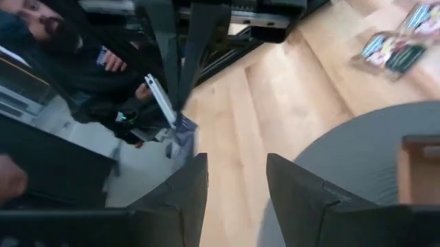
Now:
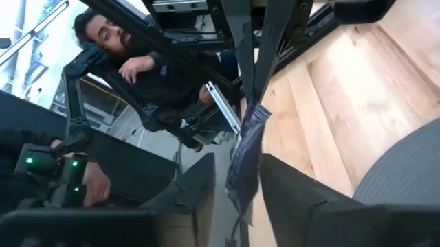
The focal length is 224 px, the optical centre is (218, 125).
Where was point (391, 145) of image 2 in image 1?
[306, 146]
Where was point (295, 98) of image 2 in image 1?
[232, 98]
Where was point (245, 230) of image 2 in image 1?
hidden
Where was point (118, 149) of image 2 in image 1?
[43, 143]
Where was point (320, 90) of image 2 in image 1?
[254, 92]
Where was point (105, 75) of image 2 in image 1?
[24, 53]
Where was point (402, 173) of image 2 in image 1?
[312, 171]
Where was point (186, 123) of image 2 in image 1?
[123, 117]
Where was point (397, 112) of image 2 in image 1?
[313, 117]
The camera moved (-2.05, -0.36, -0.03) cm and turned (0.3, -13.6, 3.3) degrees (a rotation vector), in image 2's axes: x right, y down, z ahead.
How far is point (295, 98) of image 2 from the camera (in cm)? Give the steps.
In image 1: (232, 98)
Lens distortion: small
With the camera's turn undone = (232, 98) rotated by (-0.3, 13.6, -3.3) degrees = (286, 96)
Shift in x = 286 - 295 = -9 px, too small to triangulate
Estimated depth: about 46.0 cm
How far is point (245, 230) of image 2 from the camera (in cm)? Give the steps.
In image 1: hidden, so can't triangulate
Estimated depth: about 40.5 cm
